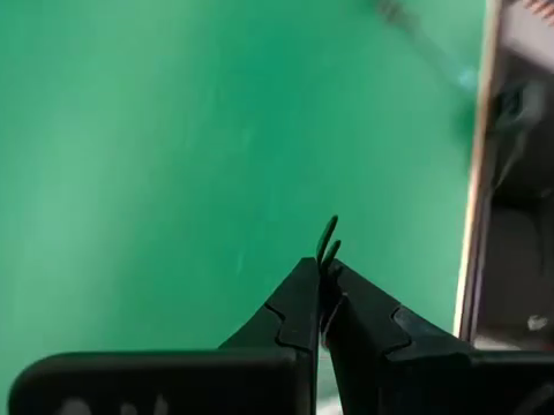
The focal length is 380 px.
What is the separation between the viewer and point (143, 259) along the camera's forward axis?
0.972ft

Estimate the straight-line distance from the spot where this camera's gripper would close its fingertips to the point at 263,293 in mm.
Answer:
223

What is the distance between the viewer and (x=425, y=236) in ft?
1.287

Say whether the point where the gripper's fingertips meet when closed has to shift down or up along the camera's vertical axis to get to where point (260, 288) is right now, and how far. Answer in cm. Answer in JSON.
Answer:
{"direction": "down", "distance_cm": 5.0}

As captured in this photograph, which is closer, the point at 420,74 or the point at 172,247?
the point at 172,247

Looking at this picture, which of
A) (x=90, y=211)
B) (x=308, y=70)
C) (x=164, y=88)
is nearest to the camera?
(x=90, y=211)

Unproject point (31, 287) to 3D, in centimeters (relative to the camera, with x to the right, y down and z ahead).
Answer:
(-17.6, 5.8, 27.0)

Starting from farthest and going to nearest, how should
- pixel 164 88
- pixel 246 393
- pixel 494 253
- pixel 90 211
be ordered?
pixel 494 253 > pixel 164 88 > pixel 90 211 > pixel 246 393

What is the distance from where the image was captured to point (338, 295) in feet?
0.276

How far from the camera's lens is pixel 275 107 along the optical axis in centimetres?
35.3

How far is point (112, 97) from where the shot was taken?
305 mm

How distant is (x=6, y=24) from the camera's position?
287 millimetres

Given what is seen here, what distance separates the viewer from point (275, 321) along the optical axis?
0.225 ft

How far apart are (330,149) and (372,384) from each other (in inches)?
12.50

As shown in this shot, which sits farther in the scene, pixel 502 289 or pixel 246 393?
pixel 502 289

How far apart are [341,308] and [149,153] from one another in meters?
0.264

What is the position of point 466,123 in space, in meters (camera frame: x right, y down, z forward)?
(0.225, -0.099, 0.437)

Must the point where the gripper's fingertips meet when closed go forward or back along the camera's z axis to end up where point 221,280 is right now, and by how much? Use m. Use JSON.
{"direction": "forward", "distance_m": 0.205}

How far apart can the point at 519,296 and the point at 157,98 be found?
518 millimetres

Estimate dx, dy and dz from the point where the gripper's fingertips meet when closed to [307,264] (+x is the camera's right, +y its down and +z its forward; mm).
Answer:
(-5, -5, -8)

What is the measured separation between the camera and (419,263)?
1.263 feet

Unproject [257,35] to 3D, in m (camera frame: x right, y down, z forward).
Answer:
(-0.018, -0.164, 0.357)

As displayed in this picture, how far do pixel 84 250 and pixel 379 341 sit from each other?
275mm

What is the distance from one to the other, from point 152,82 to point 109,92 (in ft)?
0.118

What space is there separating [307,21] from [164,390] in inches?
15.81

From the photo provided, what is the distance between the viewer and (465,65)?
44.9 centimetres

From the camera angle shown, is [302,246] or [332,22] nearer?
[302,246]
